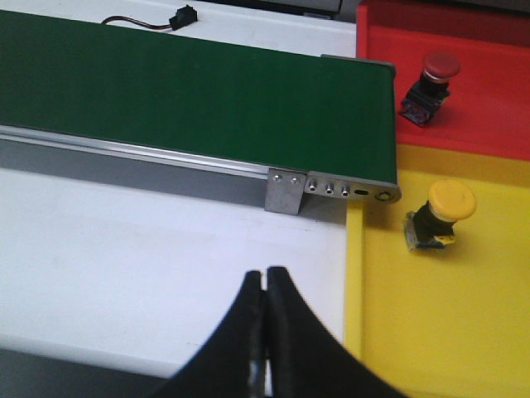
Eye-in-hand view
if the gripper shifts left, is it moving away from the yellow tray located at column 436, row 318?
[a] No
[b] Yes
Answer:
[b] Yes
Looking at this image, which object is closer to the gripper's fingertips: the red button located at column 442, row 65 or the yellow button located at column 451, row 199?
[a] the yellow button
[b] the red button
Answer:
[a] the yellow button
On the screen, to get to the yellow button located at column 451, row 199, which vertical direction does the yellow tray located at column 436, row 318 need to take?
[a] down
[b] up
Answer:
[b] up
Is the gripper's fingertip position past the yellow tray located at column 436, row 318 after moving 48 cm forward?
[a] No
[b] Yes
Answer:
[b] Yes
